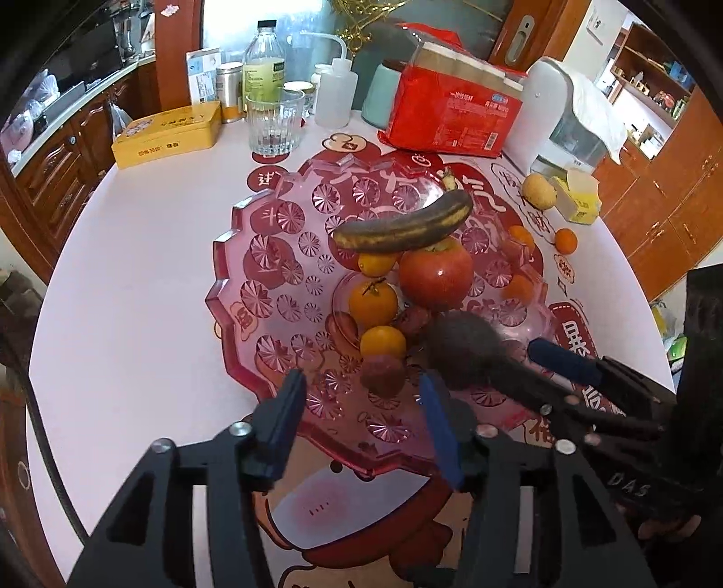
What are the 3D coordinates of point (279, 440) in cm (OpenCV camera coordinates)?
(-2.4, 4.1, 7.6)

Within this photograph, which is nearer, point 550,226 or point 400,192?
point 400,192

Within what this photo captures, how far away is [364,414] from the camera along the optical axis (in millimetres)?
163

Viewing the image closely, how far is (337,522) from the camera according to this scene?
15.8 cm

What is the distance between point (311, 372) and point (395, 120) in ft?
1.292

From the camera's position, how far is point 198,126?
0.293 m

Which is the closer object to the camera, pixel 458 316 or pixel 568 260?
pixel 458 316

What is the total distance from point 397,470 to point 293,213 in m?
0.228

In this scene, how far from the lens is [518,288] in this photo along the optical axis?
0.230 metres

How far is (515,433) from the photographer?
0.216 meters

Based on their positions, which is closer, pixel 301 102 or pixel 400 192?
pixel 400 192

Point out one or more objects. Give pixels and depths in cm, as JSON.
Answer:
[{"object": "brown-black banana", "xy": [402, 229], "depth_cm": 20.3}, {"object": "white worktop", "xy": [135, 270], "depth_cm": 21.7}, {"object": "red apple", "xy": [435, 274], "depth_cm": 21.1}, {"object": "pink plate", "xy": [252, 289], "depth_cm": 18.3}]

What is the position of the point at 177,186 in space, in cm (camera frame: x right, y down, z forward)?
(-23.9, -15.7, 28.1)

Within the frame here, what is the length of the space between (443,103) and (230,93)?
353mm

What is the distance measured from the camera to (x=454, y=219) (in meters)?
0.206

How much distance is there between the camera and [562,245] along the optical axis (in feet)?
1.190

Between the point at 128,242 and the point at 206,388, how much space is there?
0.668 ft

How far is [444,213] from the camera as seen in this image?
0.663 feet
